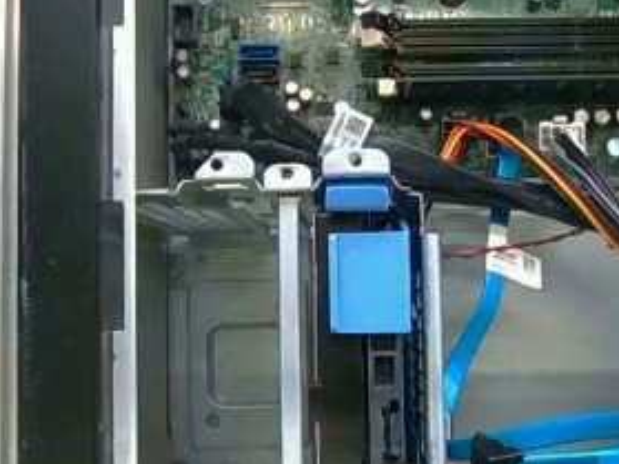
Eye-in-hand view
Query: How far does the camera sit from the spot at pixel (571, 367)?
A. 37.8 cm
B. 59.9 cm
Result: A. 37.8 cm
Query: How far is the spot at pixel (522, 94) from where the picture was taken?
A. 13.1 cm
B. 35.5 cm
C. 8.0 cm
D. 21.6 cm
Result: B. 35.5 cm
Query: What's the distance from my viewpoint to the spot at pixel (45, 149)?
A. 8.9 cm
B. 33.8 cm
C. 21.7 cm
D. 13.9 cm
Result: C. 21.7 cm
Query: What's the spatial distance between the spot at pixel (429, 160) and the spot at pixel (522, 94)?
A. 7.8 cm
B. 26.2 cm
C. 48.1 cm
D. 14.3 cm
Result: A. 7.8 cm
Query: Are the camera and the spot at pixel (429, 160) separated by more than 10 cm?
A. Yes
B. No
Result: A. Yes
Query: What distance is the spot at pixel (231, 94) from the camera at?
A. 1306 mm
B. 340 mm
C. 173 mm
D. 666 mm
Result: B. 340 mm
